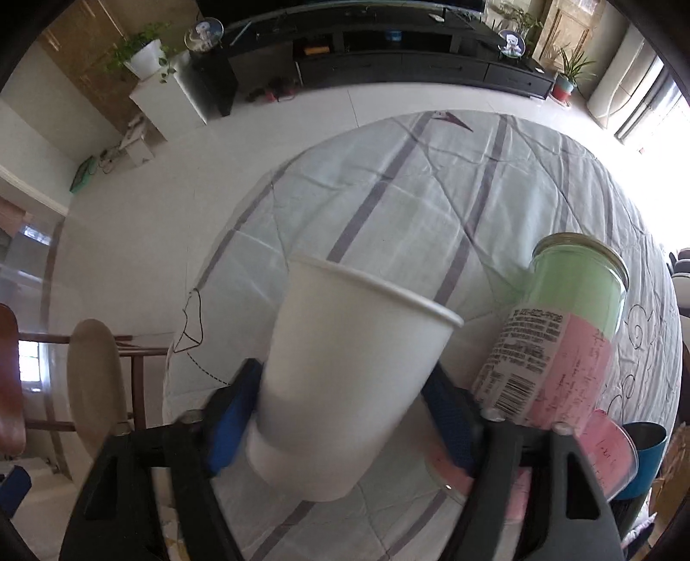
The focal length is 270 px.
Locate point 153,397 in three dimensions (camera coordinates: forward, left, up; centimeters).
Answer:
(85.1, 77.7, -42.2)

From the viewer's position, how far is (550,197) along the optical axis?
0.14 metres

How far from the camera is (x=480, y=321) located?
0.431ft

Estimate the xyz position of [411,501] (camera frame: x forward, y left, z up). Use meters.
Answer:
(0.114, -0.041, -0.117)

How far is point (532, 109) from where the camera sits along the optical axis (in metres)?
1.00

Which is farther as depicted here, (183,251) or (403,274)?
(183,251)

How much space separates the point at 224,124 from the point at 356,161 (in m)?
1.42

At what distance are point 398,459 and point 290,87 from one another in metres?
1.58

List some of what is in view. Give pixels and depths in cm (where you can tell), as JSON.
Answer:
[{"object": "blue cup", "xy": [643, 458]}, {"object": "glass jar", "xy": [561, 328]}, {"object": "white paper cup", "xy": [345, 380], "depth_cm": 7.4}, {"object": "striped grey cloth", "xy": [410, 207], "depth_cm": 14.7}]

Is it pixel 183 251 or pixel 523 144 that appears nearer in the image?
pixel 523 144

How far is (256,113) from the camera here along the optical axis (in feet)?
3.61

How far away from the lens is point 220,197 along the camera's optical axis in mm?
1000

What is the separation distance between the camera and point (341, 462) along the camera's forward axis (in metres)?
0.08

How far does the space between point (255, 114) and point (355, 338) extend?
1.47 metres

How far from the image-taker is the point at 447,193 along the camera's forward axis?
147 millimetres

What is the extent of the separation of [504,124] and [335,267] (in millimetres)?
215

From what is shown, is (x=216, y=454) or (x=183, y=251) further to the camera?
(x=183, y=251)

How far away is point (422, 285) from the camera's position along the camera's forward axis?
0.14 meters
